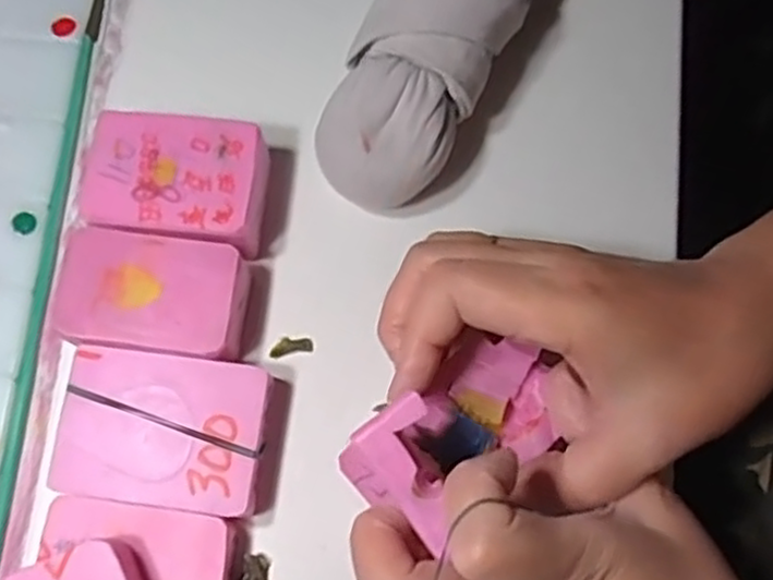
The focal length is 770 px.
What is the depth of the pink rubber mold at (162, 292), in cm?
31.0
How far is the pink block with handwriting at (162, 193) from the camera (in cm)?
31.6
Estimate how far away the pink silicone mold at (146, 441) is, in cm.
30.4
